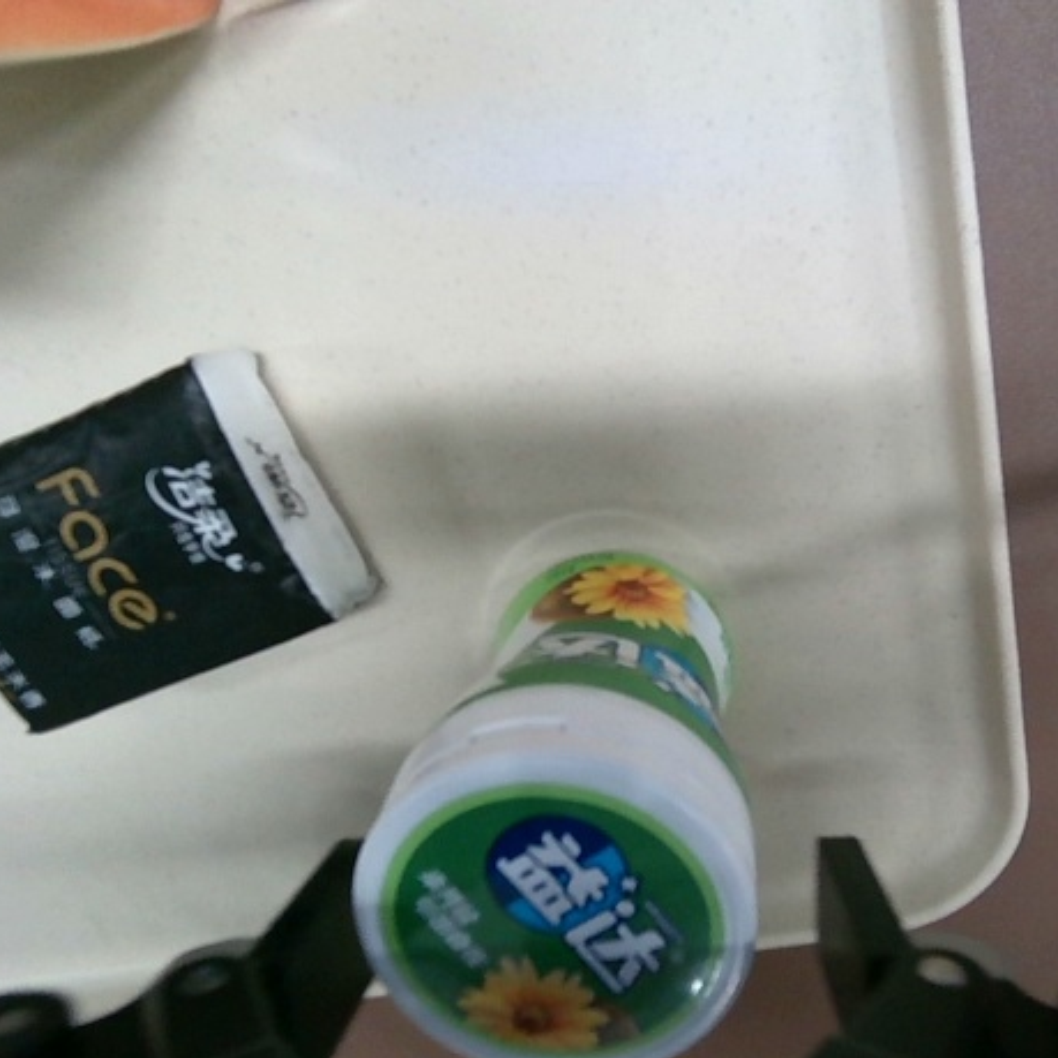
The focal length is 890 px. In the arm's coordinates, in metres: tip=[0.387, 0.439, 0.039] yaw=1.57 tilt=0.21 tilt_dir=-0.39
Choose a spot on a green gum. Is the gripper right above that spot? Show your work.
Green gum: at (602, 676)
Spot straight below the gripper: (606, 859)
Gap right in the image ~ 0.003 m
Gap up in the image ~ 0.042 m
Image right, in the arm's axes = (cos(yaw), sin(yaw)) = (cos(1.57), sin(1.57)) = (0.001, 1.000)
Image up, in the arm's axes = (-sin(yaw), cos(yaw)) = (-1.000, 0.001)
Move = gap right * image right + gap up * image up = 0.003 * (0.001, 1.000) + 0.042 * (-1.000, 0.001) = (-0.042, 0.003) m
New position = tip + move = (0.387, 0.439) + (-0.042, 0.003) = (0.345, 0.442) m
Distance to move = sqrt((-0.042)**2 + 0.003**2) = 0.042 m
Lined up (within 0.02 m)? 0.042 >= 0.02, so no
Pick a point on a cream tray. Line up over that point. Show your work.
Cream tray: at (676, 277)
Spot straight below the gripper: (606, 859)
Gap right in the image ~ 0.010 m
Gap up in the image ~ 0.096 m
Image right, in the arm's axes = (cos(yaw), sin(yaw)) = (cos(1.57), sin(1.57)) = (0.001, 1.000)
Image up, in the arm's axes = (-sin(yaw), cos(yaw)) = (-1.000, 0.001)
Move = gap right * image right + gap up * image up = 0.010 * (0.001, 1.000) + 0.096 * (-1.000, 0.001) = (-0.096, 0.010) m
New position = tip + move = (0.387, 0.439) + (-0.096, 0.010) = (0.291, 0.449) m
Distance to move = sqrt((-0.096)**2 + 0.010**2) = 0.097 m
Lined up before moving (within 0.02 m)? 0.097 >= 0.02, so no
